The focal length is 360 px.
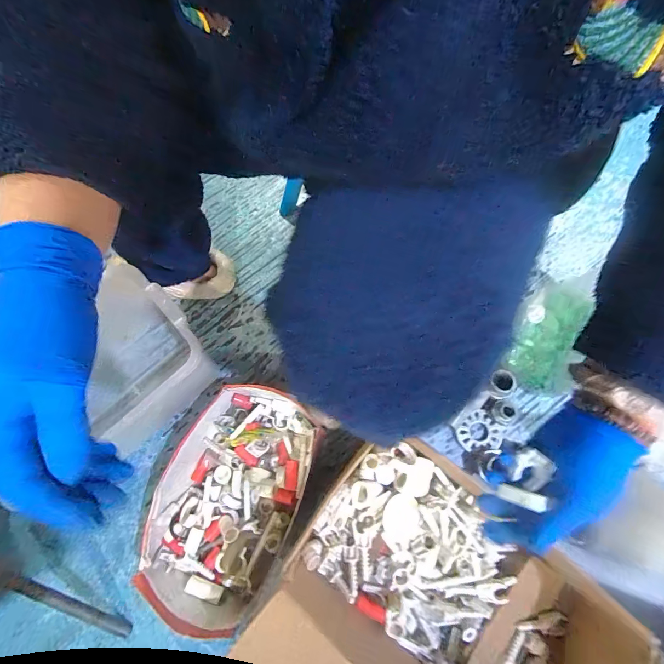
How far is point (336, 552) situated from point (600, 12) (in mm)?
605

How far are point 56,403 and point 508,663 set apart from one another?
663 millimetres

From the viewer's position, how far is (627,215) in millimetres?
291

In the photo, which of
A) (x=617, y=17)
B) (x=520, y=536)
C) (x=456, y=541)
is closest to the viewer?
(x=617, y=17)

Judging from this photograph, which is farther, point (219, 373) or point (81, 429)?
point (219, 373)

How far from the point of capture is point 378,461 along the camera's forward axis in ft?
1.76

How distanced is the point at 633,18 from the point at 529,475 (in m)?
0.32

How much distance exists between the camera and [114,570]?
616 mm

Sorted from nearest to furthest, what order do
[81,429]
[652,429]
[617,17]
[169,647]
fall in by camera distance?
[617,17] → [81,429] → [652,429] → [169,647]

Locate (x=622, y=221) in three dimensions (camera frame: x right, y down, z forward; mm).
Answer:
(239, -91, 294)

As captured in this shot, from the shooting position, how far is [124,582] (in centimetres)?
61.4

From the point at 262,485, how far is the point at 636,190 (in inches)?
23.31

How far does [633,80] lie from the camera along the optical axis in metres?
0.12

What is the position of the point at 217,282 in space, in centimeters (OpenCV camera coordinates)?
(-22.7, -9.7, 70.6)

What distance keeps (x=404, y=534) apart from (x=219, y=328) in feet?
1.62

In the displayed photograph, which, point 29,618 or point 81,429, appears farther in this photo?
point 29,618

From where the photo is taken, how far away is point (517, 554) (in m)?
0.53

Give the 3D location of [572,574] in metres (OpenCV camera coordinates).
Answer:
(0.345, 0.349, 0.513)

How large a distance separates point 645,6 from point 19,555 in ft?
3.30

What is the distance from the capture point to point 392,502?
0.52 m

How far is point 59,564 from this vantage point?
0.63 metres

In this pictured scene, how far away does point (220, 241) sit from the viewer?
0.79m
